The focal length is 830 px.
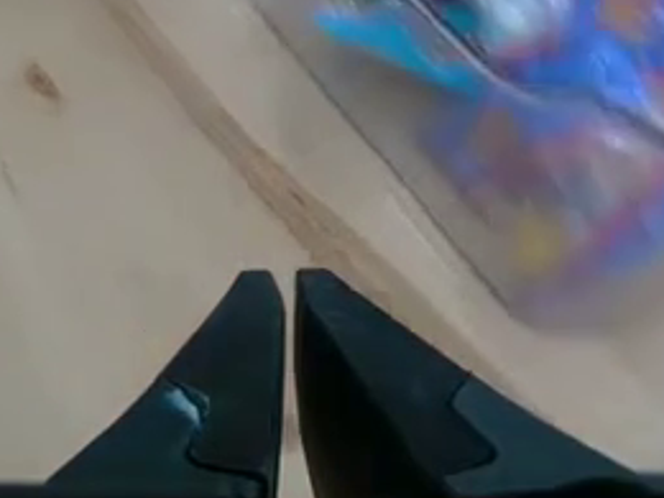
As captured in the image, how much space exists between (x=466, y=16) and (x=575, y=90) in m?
0.05

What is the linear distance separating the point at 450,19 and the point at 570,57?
0.04m

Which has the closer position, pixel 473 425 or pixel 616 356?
pixel 473 425

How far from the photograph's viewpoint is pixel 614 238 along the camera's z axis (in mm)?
257

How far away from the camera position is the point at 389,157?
0.28 meters

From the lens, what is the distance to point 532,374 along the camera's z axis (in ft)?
0.84

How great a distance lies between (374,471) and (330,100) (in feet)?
0.75

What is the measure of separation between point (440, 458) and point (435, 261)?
206mm

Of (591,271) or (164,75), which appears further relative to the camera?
(164,75)

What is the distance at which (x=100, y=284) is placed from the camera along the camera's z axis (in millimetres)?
251

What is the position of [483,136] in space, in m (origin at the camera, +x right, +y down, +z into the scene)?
(0.048, -0.036, 0.272)

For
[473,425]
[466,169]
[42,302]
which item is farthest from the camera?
[466,169]

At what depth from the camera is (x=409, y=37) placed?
11.20 inches

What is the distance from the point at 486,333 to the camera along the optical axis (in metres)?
0.26

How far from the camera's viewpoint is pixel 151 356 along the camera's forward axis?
0.24 m

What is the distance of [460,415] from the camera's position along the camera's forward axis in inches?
2.80

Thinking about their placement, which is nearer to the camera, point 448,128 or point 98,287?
point 98,287

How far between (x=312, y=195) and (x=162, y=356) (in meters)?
0.07

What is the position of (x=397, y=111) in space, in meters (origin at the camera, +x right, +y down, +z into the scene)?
(0.022, -0.048, 0.289)

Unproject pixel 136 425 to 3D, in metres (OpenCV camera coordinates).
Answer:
(-0.015, 0.014, 0.065)

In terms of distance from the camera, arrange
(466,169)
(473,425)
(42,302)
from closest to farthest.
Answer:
(473,425) < (42,302) < (466,169)

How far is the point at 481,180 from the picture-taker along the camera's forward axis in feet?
0.89

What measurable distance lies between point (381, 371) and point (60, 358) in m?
0.18
